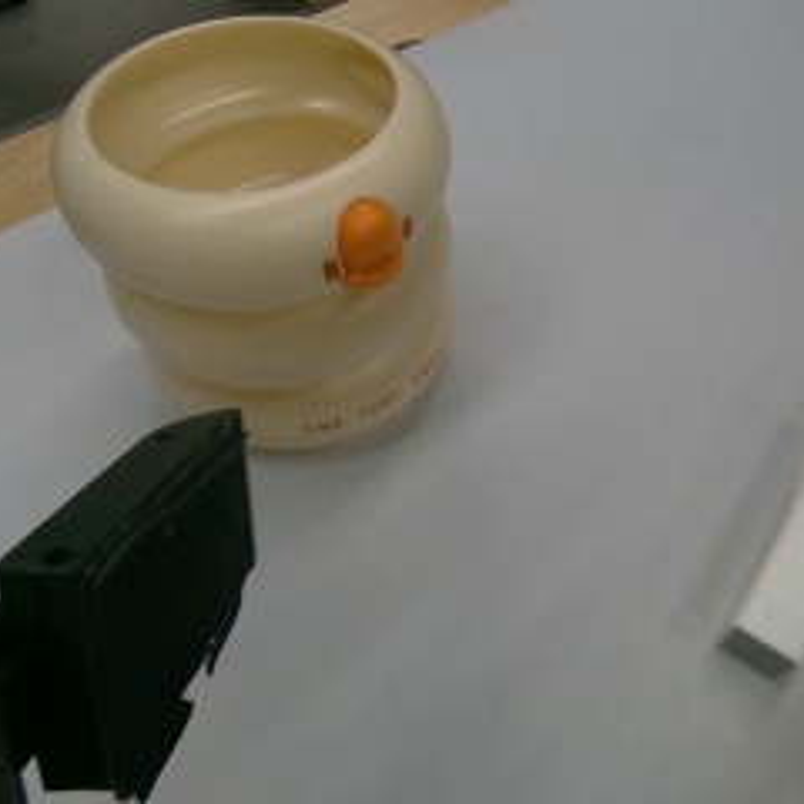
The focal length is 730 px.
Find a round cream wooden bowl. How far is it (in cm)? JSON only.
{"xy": [252, 135], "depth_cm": 22.8}
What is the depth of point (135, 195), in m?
0.168
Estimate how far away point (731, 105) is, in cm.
36.3
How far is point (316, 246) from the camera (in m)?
0.170
